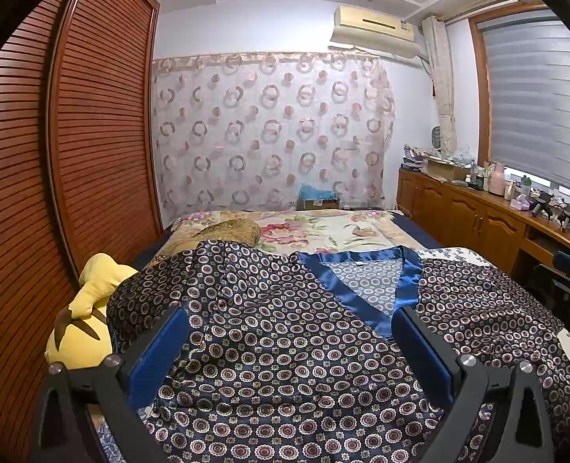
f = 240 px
[request] Depth estimate for the point at (231, 297), please. Report lengths in mm. Leave out the unit.
[reply] 297
[request] how far is the point at (231, 297) from the point at (460, 265) in real life
Report lengths in mm. Leave out the unit.
[reply] 425
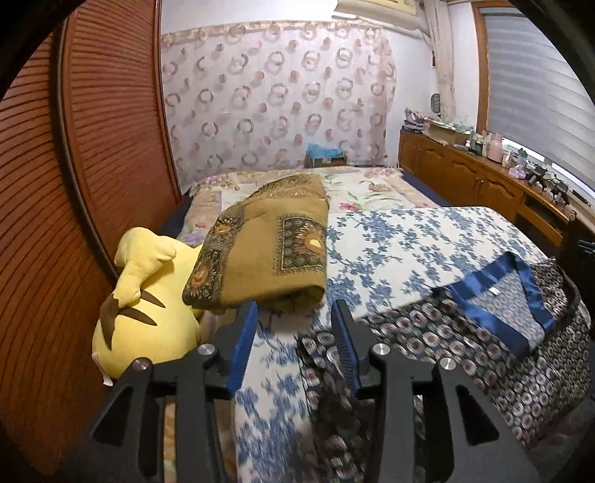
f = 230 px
[request] Depth estimate for the folded mustard cloth located at (275, 249), please. Report lengths in mm. Leave out the unit.
[reply] 260
[request] how far is the folded mustard cloth located at (275, 249) from the yellow plush toy located at (145, 304) in real life
Report lengths in mm. Leave out the unit.
[reply] 303
